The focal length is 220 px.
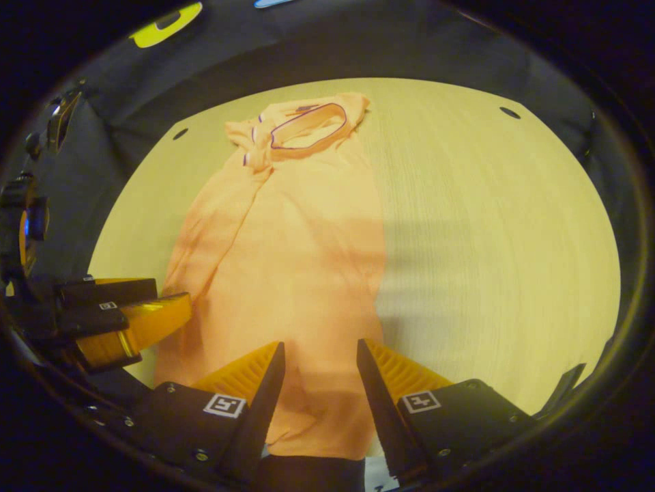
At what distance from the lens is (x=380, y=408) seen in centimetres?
7.6

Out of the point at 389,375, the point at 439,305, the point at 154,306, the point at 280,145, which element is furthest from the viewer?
the point at 280,145

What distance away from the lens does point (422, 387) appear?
7.9 centimetres

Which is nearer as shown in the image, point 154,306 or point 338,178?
point 154,306

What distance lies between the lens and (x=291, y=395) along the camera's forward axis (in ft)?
0.45

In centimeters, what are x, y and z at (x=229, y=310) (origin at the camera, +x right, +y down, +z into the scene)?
(-9.0, 6.7, 18.0)

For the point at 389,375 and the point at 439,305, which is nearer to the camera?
the point at 389,375

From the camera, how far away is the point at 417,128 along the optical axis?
0.902 ft

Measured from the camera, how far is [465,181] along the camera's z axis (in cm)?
21.2

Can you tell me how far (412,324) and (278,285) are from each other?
120mm

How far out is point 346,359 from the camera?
14.8 centimetres

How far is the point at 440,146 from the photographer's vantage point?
0.25m

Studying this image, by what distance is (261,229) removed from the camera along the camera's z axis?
8.47 inches

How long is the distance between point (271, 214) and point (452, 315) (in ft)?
0.67

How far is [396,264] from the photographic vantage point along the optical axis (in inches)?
7.21

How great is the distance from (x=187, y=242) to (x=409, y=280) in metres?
0.24

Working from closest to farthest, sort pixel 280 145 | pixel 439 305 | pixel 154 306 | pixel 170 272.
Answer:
pixel 154 306, pixel 439 305, pixel 170 272, pixel 280 145

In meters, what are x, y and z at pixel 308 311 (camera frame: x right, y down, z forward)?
(-0.015, 0.060, 0.170)

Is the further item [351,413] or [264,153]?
[264,153]

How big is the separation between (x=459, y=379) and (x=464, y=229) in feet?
0.52

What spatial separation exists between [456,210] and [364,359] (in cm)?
18.3

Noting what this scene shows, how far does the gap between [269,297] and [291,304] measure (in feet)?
0.07

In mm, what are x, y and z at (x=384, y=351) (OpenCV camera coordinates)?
(38, 77, 123)
